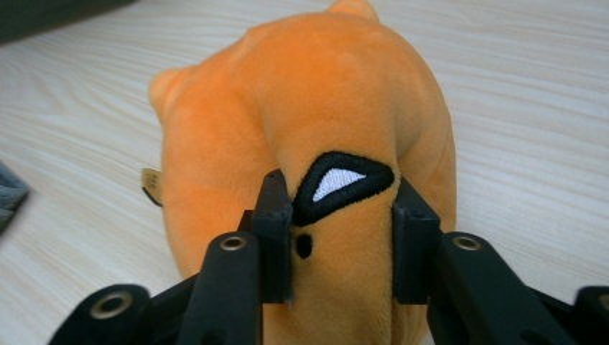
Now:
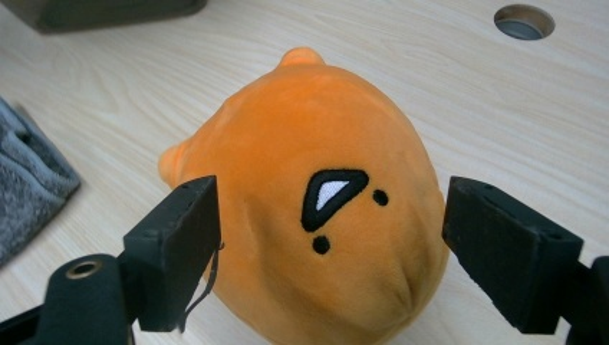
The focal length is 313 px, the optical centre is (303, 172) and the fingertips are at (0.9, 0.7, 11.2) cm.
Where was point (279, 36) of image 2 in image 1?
[230, 8]
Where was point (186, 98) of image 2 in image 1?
[134, 85]
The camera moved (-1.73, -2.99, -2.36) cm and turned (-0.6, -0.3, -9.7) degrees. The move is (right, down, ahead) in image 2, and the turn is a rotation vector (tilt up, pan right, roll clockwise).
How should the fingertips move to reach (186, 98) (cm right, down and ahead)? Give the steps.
Match in image 1: (134, 85)
Lens distortion: small
Corrected for the turn = (134, 85) rotated by (0.6, 0.3, 9.7) degrees = (153, 55)
Parallax in y = 55 - 98 = -43 px
Pixels from centre = 55 - 172 = -117 px
Depth = (focal length · move down - pixels from centre · move ahead) / parallax = (313 · (-2.99) - (-117) · (-2.36)) / (-43) = (-935.87 - 276.12) / (-43) = -1211.99 / (-43) = 28.2 cm
Right of the camera = (x - centre x) · depth / focal length = (186 - 303) · 28.2 / 313 = -10.5 cm
Down from the camera = (y - centre y) · depth / focal length = (98 - 172) · 28.2 / 313 = -6.7 cm
Offset = (right, down, depth) - fingertips = (-10.5, -6.7, 28.2) - (0.9, 0.7, 11.2) = (-11.4, -7.4, 17.0) cm
Between the fingers? no
